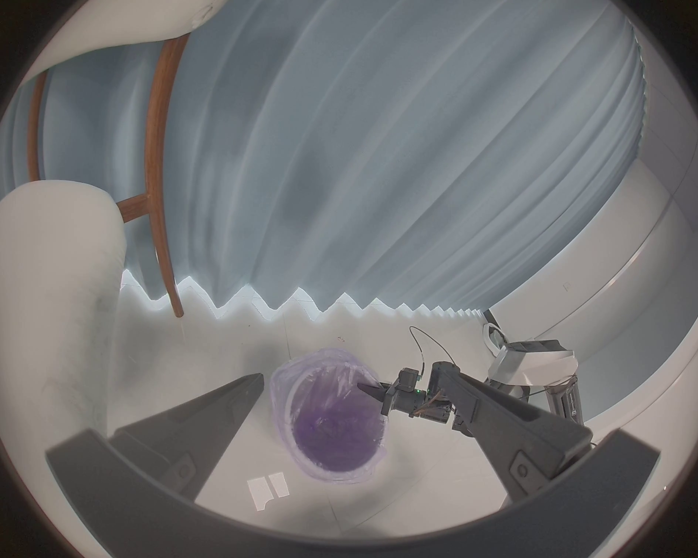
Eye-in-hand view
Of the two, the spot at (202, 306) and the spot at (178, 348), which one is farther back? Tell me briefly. I'd go with the spot at (202, 306).
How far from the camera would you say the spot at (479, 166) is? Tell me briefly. Depth: 43.2 centimeters.
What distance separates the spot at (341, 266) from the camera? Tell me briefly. Looks like 61.1 centimeters.
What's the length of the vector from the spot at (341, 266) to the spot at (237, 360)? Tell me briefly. Looks like 42.2 centimeters.
